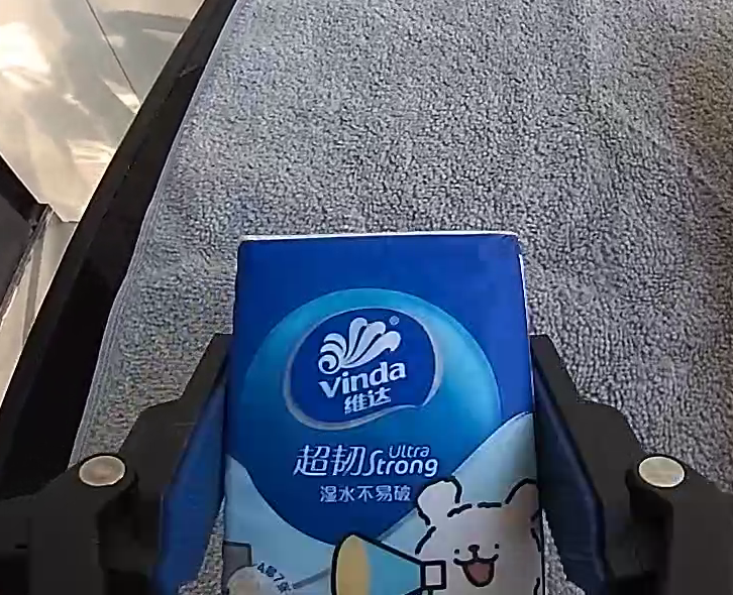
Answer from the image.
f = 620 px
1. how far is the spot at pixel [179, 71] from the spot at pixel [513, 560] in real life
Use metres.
The distance is about 0.246 metres.
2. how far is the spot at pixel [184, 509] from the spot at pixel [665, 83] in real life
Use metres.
The distance is about 0.218 metres.
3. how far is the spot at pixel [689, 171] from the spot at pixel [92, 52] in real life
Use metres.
The distance is about 0.757 metres.
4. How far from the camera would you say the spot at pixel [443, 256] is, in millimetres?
Around 105 millimetres.
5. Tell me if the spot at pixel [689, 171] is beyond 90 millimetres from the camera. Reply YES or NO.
YES
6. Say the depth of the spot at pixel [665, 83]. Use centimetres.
The depth is 20.8 centimetres.
